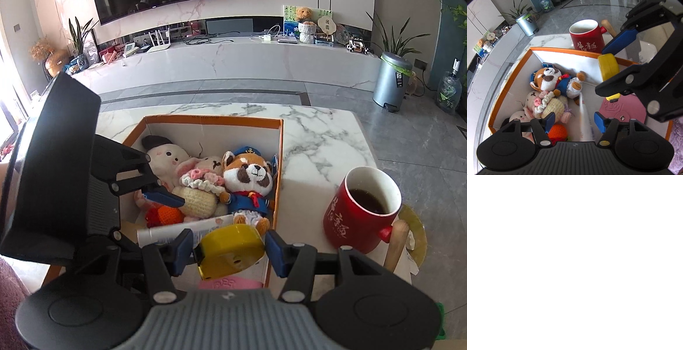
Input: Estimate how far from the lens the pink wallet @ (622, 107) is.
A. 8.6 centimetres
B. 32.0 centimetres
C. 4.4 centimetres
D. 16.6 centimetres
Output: D
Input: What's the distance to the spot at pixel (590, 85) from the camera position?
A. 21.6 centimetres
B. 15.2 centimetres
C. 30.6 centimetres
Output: A
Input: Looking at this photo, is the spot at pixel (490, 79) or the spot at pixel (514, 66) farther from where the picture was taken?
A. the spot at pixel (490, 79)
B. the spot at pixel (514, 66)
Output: A
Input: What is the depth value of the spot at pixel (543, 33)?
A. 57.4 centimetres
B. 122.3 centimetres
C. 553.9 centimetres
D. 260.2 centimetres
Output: B
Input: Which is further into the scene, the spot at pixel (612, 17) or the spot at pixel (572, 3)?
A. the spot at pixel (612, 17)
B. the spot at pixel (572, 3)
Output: B
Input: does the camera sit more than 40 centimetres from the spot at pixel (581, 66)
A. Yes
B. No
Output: B
